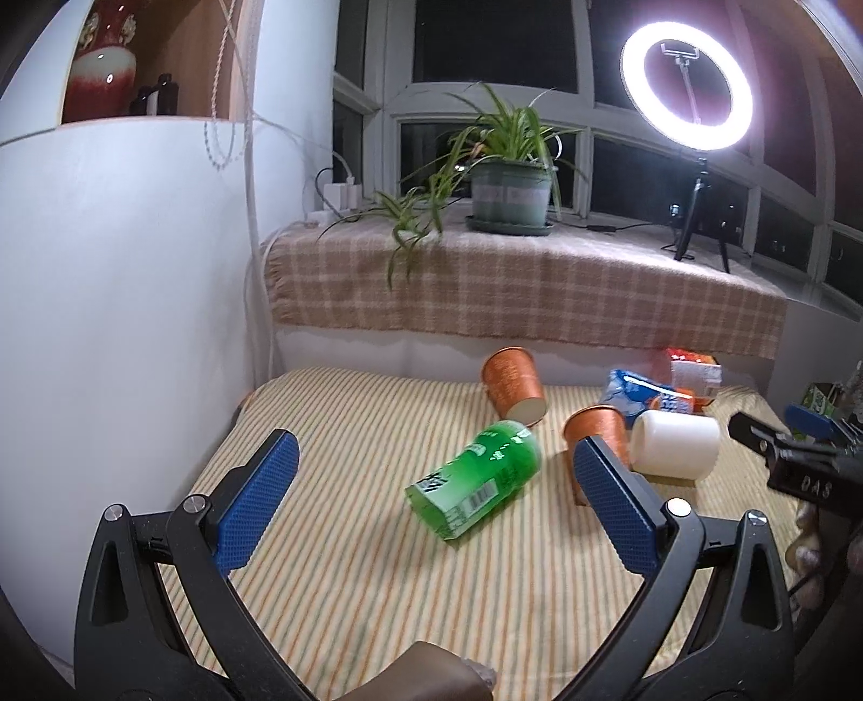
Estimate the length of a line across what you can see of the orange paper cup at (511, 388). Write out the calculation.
Physical size ≈ 6.3 cm
Endpoints: (489, 396), (539, 379)
Apparent size = √((539 - 489)² + (396 - 379)²) = 53 px
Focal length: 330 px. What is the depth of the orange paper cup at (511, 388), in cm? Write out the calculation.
Distance from the camera = focal length · physical size / apparent size = 330 · 6.3 / 53 = 39.2 cm
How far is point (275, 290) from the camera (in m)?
0.47
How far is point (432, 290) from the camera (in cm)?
44.1
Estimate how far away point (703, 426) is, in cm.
25.5
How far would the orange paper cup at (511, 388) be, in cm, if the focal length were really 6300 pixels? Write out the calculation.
Distance from the camera = focal length · physical size / apparent size = 6300 · 6.3 / 53 = 748.9 cm
